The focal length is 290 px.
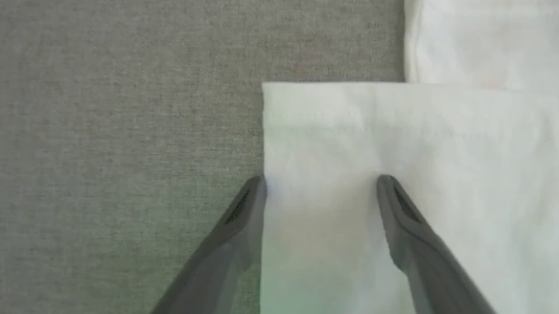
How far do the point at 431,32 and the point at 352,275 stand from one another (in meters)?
0.103

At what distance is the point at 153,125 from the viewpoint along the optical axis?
0.411 feet

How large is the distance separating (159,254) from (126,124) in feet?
0.183

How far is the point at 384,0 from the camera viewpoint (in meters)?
0.120

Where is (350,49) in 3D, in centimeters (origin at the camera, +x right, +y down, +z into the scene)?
(3.0, -4.5, 12.0)

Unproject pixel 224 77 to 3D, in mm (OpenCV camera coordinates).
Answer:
(-23, -33, 124)

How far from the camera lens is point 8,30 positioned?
0.134 metres

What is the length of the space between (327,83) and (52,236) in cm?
13.1

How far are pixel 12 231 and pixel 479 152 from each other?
19.2 centimetres

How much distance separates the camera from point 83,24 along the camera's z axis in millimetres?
131

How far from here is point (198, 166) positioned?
0.123 m

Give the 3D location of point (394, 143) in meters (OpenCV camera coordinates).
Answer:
(0.042, -0.005, 0.102)

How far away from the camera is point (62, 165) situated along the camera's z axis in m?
0.128

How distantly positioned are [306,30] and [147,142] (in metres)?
0.081

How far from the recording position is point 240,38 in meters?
0.124

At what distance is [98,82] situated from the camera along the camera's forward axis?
0.129 m

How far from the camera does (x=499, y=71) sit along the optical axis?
11.3cm

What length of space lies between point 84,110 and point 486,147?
162mm
